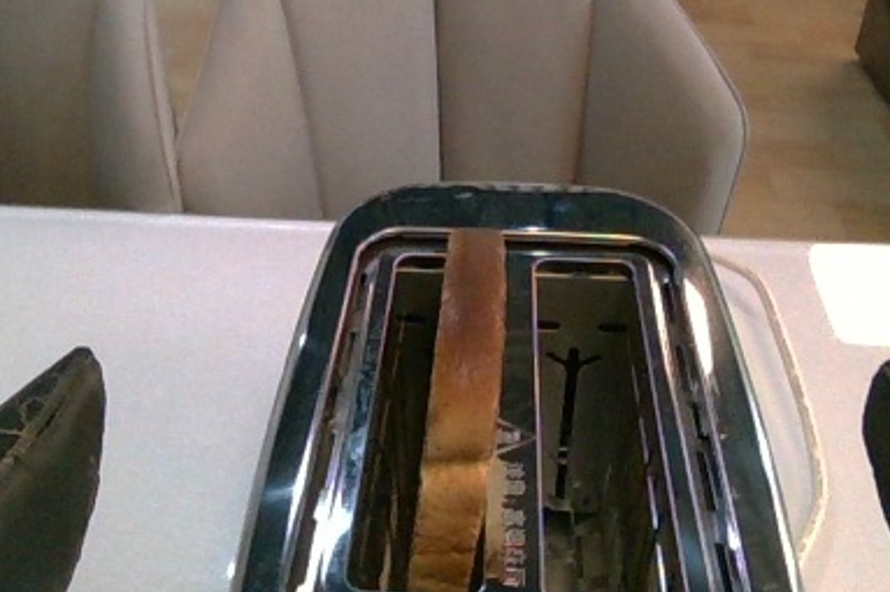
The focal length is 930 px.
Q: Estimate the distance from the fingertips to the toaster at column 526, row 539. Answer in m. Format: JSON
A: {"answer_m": 0.169}
